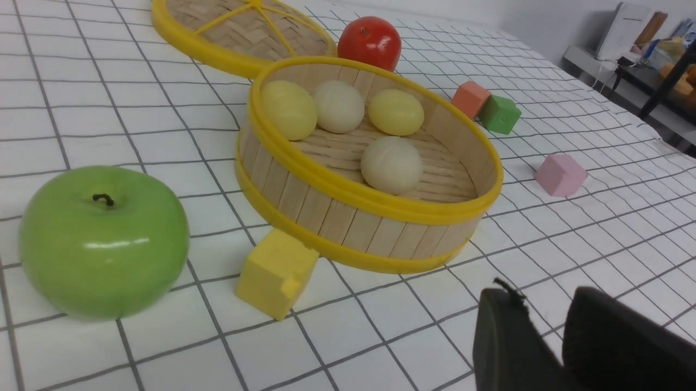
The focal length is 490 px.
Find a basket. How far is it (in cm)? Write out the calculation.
Location: (383, 232)
Edge pixels: (248, 109), (477, 223)
Span in the image = sqrt((477 - 248)^2 + (223 - 109)^2) = 256 px
Actual span: about 18.8 cm
Distance from the camera = focal length * actual span / span in the image = 490 * 18.8 / 256 = 36.0 cm
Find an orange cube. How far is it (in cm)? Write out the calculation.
Location: (472, 95)
Edge pixels: (457, 90), (482, 106)
Span in the image = sqrt((482 - 457)^2 + (106 - 90)^2) = 30 px
Actual span: about 3.8 cm
Distance from the camera = focal length * actual span / span in the image = 490 * 3.8 / 30 = 62.1 cm
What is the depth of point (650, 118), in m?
1.221
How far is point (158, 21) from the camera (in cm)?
51.6
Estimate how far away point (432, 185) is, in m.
0.420
